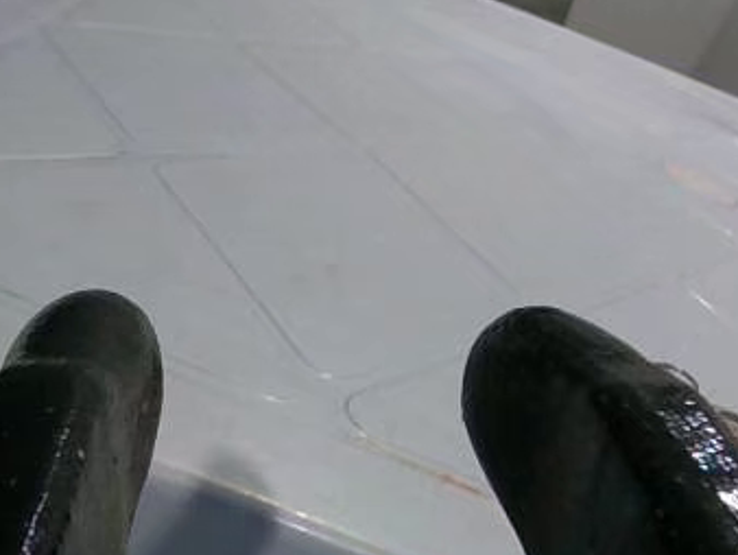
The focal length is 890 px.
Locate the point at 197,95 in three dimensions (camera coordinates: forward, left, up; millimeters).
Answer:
(356, 70, 74)

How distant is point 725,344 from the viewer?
351 millimetres

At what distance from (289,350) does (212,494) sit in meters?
0.059

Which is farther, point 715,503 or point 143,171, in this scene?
point 143,171

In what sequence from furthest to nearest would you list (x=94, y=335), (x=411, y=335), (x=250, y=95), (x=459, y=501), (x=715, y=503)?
(x=250, y=95) > (x=411, y=335) > (x=459, y=501) > (x=94, y=335) > (x=715, y=503)

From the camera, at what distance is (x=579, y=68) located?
752 millimetres

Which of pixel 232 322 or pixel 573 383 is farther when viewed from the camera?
pixel 232 322

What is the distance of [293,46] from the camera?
18.64 inches

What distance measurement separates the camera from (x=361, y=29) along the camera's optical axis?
0.569 meters

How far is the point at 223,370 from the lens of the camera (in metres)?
0.208

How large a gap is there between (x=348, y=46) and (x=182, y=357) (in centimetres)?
35.0

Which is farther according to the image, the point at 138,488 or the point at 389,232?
the point at 389,232

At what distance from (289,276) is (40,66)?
0.453 feet

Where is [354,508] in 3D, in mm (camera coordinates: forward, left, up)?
(186, 3, -48)

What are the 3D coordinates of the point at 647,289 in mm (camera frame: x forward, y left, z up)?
(368, -109, -5)

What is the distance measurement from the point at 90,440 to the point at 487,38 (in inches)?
27.11

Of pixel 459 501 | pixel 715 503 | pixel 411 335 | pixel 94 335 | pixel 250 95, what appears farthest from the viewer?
pixel 250 95

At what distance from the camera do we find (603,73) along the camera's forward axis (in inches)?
30.45

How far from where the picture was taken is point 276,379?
0.213 metres

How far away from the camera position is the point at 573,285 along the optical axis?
1.117 feet

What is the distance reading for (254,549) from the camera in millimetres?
176

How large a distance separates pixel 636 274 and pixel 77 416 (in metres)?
0.337

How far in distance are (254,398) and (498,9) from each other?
678 millimetres
